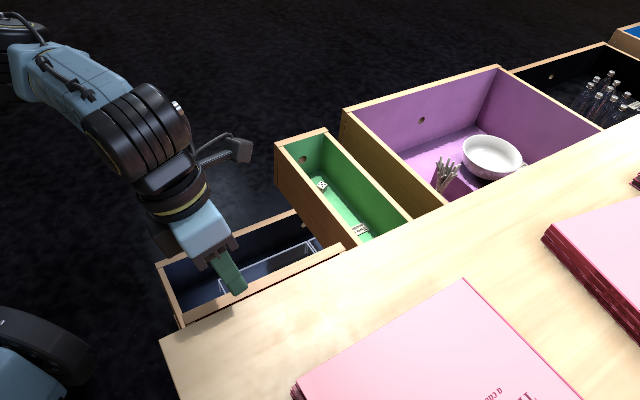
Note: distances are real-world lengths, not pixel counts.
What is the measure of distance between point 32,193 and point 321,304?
1.828 meters

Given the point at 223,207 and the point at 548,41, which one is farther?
the point at 548,41

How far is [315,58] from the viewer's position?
2844mm

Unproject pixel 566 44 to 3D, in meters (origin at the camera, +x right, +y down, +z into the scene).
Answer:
(2.016, -1.272, 3.358)

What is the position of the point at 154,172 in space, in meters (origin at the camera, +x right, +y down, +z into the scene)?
(-0.155, -0.026, 0.384)

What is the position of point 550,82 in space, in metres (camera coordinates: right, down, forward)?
(0.692, -0.353, 1.233)

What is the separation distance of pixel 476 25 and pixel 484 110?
2816 mm

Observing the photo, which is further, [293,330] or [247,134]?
[247,134]

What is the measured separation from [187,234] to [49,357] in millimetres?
970

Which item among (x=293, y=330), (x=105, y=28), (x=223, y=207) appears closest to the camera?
(x=293, y=330)

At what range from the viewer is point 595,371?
1.483ft

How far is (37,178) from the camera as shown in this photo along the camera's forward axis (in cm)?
185.9

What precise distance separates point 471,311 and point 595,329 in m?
0.169

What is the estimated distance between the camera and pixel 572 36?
3481 millimetres

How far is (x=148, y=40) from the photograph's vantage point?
9.263 ft

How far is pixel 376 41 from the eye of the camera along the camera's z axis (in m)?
3.106

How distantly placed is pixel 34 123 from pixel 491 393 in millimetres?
2452

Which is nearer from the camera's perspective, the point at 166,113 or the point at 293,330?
the point at 166,113

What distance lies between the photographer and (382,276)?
51.5cm

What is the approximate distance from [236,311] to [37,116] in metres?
2.266

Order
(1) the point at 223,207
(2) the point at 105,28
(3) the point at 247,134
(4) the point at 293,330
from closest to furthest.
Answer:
(4) the point at 293,330 → (1) the point at 223,207 → (3) the point at 247,134 → (2) the point at 105,28

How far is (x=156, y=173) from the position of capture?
385mm

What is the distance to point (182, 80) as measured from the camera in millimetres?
2514
